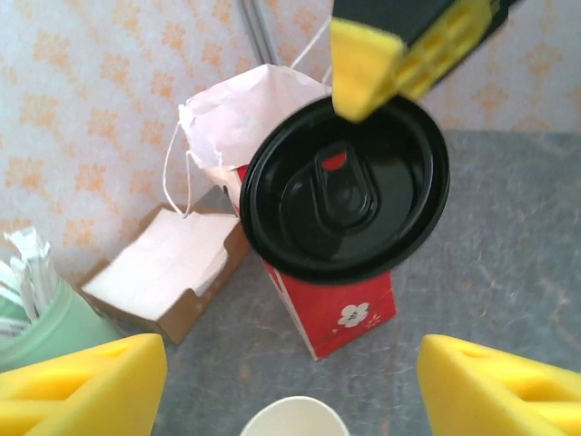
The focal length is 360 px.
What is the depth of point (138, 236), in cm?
68.2
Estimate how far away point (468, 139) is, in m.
0.63
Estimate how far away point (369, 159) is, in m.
0.16
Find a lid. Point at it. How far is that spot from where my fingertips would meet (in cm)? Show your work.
Where the fingertips would meet: at (290, 351), depth ≈ 9.4 cm
Lid: at (341, 197), depth ≈ 16.1 cm
Forward = object depth - fingertip depth = 16.1 - 9.4 = 6.7 cm
Right of the fingertips ≈ 2.4 cm
Down from the fingertips ≈ -4.4 cm
Total distance = sqrt(forward^2 + right^2 + down^2) = sqrt(6.7^2 + 2.4^2 + (-4.4)^2) = 8.4 cm
